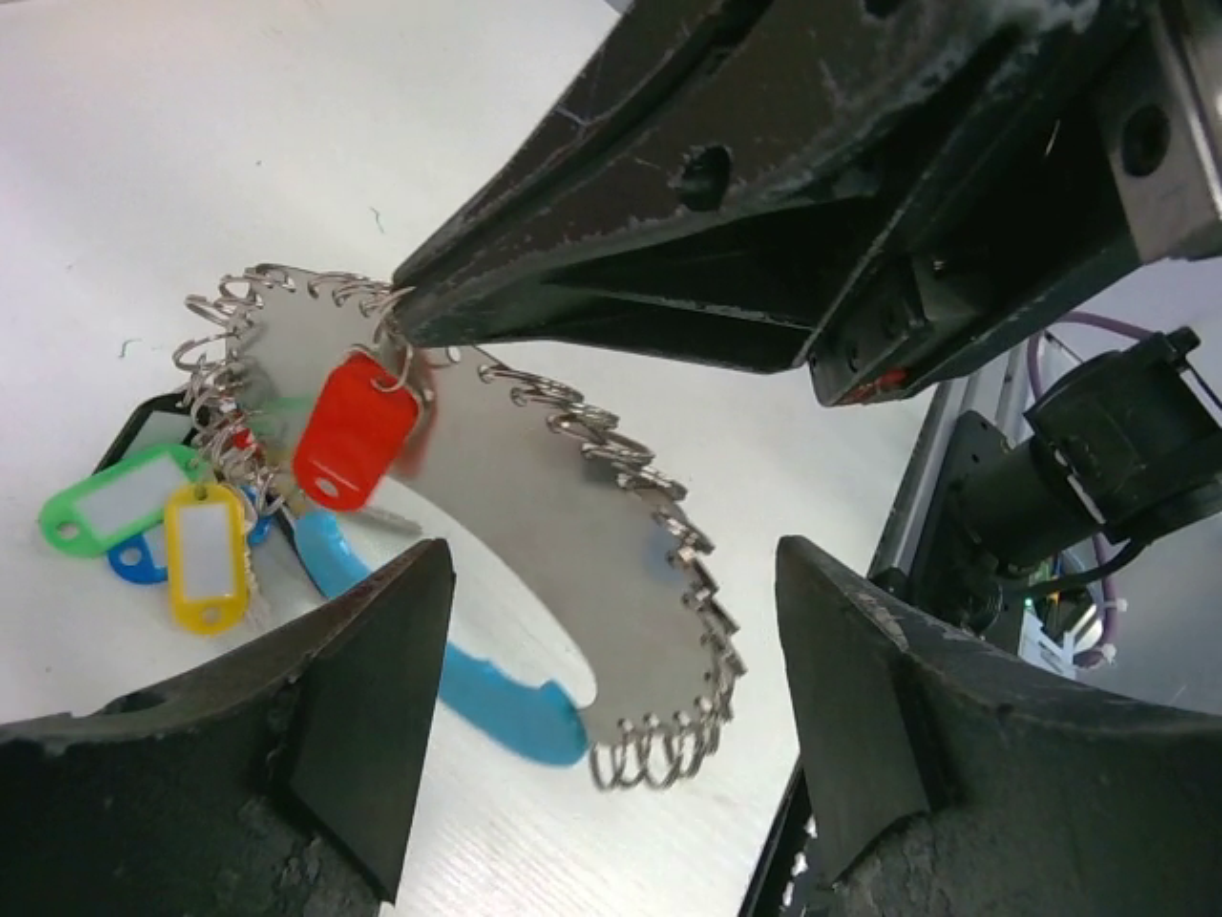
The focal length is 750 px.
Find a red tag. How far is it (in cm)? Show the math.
Location: (354, 430)
Edges: (312, 412), (396, 458)
Span in the image = sqrt((396 - 312)^2 + (458 - 412)^2) = 96 px
Real span: about 2.2 cm
Distance = focal length * real span / span in the image = 750 * 2.2 / 96 = 17.2 cm
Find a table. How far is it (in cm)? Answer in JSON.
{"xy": [230, 134], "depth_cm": 35.3}
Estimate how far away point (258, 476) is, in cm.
22.6
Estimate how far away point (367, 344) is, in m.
0.165
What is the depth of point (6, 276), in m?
0.268
